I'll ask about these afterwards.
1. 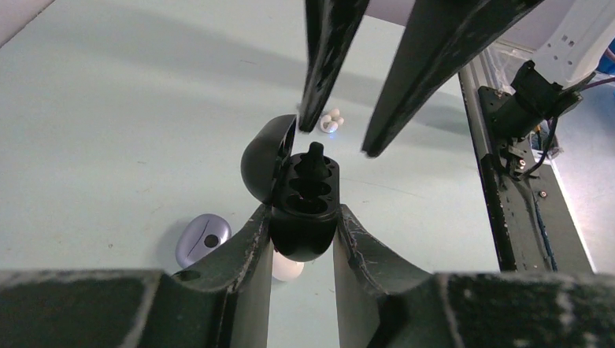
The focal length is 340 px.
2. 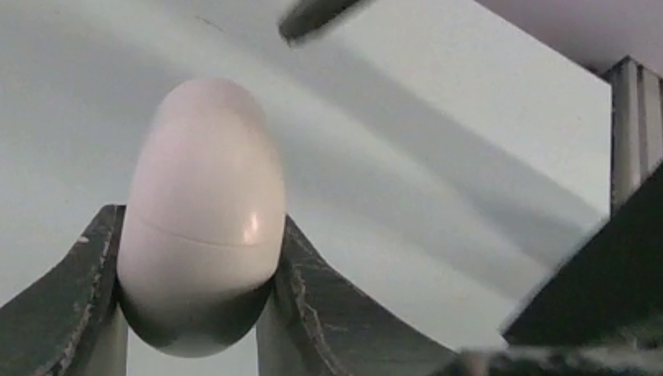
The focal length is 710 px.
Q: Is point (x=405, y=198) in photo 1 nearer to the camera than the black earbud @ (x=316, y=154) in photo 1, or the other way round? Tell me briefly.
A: The black earbud @ (x=316, y=154) in photo 1, I think.
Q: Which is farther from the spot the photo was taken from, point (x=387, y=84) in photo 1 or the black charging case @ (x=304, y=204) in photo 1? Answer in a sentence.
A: My answer is point (x=387, y=84) in photo 1.
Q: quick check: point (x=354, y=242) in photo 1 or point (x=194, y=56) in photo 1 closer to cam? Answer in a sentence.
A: That's point (x=354, y=242) in photo 1.
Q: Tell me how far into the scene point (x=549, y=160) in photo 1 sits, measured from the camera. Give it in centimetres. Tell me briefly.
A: Somewhere near 56.9 cm.
